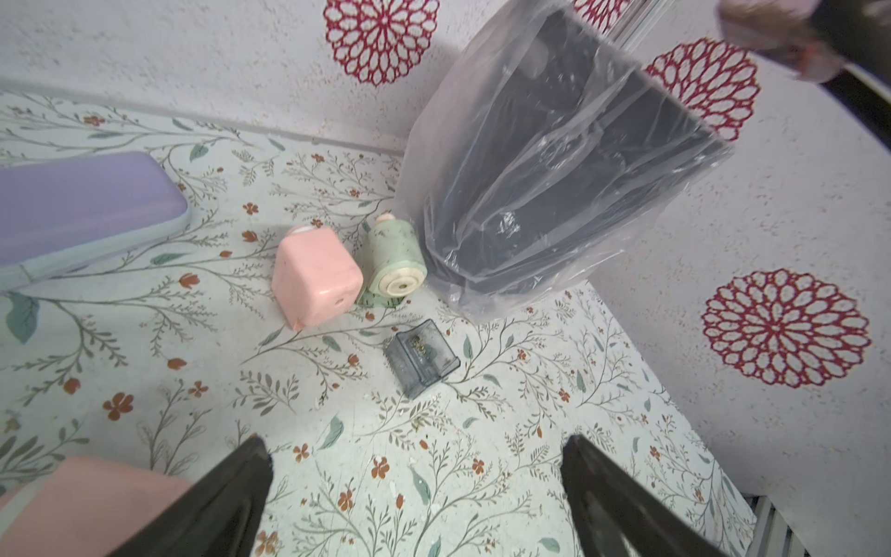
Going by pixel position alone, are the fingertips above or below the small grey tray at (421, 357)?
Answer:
Below.
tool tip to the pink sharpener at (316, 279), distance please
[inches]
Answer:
Around 7.2 inches.
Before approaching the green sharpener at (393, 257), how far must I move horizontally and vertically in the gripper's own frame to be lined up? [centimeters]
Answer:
Left: 2.9 centimeters; down: 3.1 centimeters.
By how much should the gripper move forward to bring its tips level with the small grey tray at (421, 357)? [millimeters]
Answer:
Around 196 millimeters.
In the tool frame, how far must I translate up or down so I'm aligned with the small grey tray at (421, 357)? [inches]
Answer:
Down: 5.3 inches.
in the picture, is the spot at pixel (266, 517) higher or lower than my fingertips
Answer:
Lower.
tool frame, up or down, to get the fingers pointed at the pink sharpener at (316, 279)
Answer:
Down.
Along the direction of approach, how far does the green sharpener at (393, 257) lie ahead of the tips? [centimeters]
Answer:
Around 20.9 centimeters.
